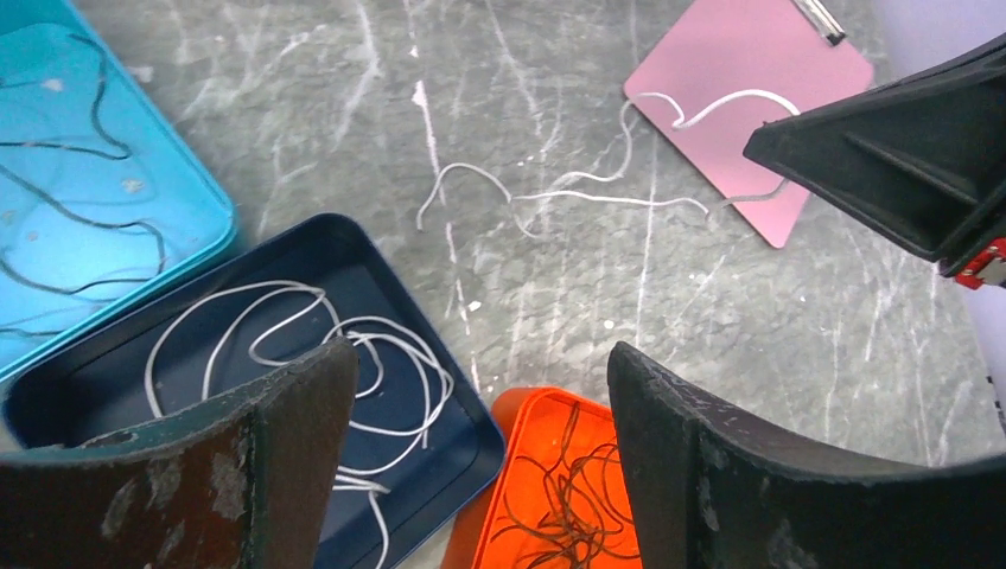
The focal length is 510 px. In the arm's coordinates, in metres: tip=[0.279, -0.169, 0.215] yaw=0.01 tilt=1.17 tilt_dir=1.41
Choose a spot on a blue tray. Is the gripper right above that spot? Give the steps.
Blue tray: at (75, 397)
Where the gripper would land: (376, 383)
Offset right in the picture ≈ -0.160 m
Offset up in the picture ≈ -0.013 m
Picture right, in the arm's axes = (cos(yaw), sin(yaw)) = (cos(0.01), sin(0.01)) = (1.000, 0.010)
Picture up, in the arm's axes = (-sin(yaw), cos(yaw)) = (-0.010, 1.000)
Move = offset right × picture right + offset up × picture up = -0.160 × (1.000, 0.010) + (-0.013) × (-0.010, 1.000) = (-0.160, -0.015) m
Goal = tip + move = (0.279, -0.169) + (-0.160, -0.015) = (0.119, -0.184) m
Distance to move = √((-0.160)² + (-0.015)²) = 0.161 m
Lined up (within 0.02 m)? 0.161 ≥ 0.02, so no
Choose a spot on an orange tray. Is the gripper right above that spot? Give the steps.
Orange tray: at (602, 506)
Where the gripper would land: (376, 383)
Offset right in the picture ≈ 0.167 m
Offset up in the picture ≈ -0.084 m
Picture right, in the arm's axes = (cos(yaw), sin(yaw)) = (cos(0.01), sin(0.01)) = (1.000, 0.010)
Picture up, in the arm's axes = (-sin(yaw), cos(yaw)) = (-0.010, 1.000)
Move = offset right × picture right + offset up × picture up = 0.167 × (1.000, 0.010) + (-0.084) × (-0.010, 1.000) = (0.168, -0.082) m
Goal = tip + move = (0.279, -0.169) + (0.168, -0.082) = (0.447, -0.251) m
Distance to move = √(0.168² + (-0.082)²) = 0.187 m
Lined up (within 0.02 m)? 0.187 ≥ 0.02, so no
